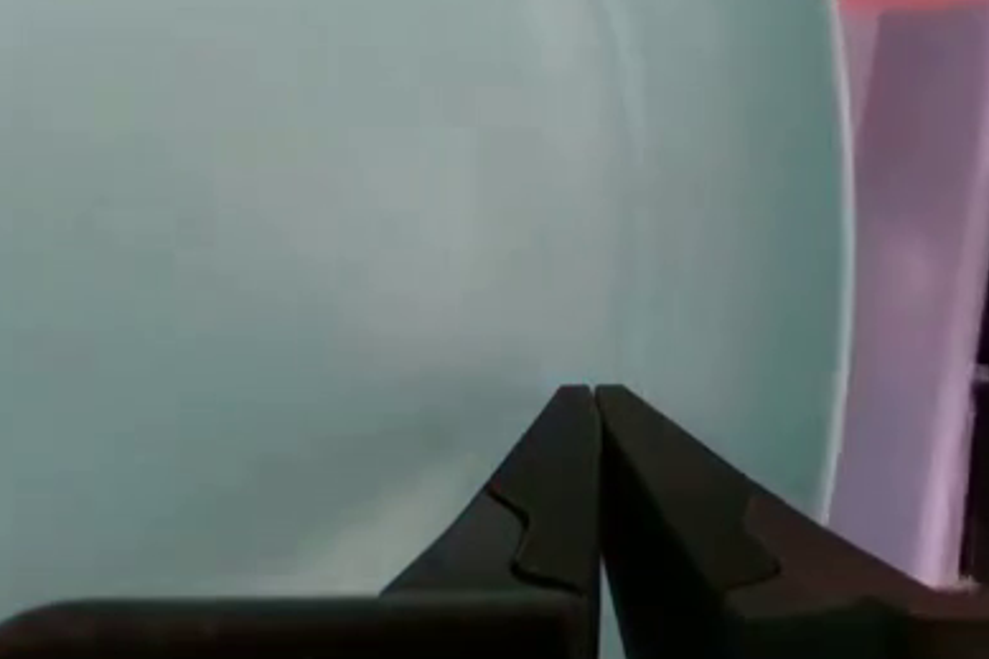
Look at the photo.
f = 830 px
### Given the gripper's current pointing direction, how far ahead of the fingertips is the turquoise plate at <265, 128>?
Close to 0.7 cm.

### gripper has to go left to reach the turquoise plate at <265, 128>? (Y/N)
Y

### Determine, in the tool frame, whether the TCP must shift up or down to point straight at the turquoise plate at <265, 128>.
The gripper should go up.

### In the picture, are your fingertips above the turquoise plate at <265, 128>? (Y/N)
N.

